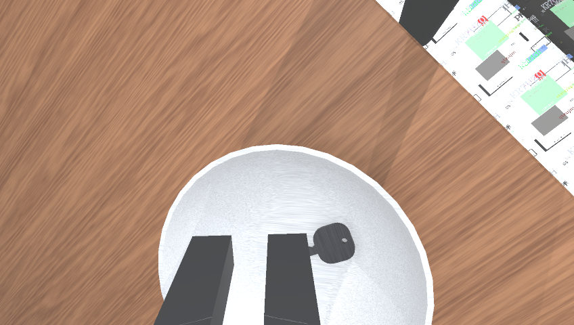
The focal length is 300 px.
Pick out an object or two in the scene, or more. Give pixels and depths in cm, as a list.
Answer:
- bowl (303, 204): 21.7 cm
- key (333, 243): 20.9 cm

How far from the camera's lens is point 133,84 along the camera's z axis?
248mm

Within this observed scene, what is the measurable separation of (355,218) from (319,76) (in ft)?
0.329

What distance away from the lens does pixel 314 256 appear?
21.9 centimetres

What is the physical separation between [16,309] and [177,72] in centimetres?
30.9

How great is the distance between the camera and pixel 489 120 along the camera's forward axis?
0.606 feet

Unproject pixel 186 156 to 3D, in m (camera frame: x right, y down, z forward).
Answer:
(-0.081, -0.005, 0.243)

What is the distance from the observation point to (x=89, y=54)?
0.256 meters

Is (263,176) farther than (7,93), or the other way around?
(7,93)

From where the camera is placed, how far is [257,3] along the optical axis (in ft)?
0.702

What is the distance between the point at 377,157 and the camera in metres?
0.204

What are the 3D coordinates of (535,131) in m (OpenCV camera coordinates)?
(0.579, -0.073, 0.701)

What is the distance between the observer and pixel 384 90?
0.651ft

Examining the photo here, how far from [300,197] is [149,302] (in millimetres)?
174

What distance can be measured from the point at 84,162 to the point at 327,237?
0.737 ft

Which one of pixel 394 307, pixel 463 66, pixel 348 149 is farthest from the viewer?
pixel 463 66

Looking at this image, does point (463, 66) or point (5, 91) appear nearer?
point (5, 91)

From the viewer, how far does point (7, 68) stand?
0.926ft
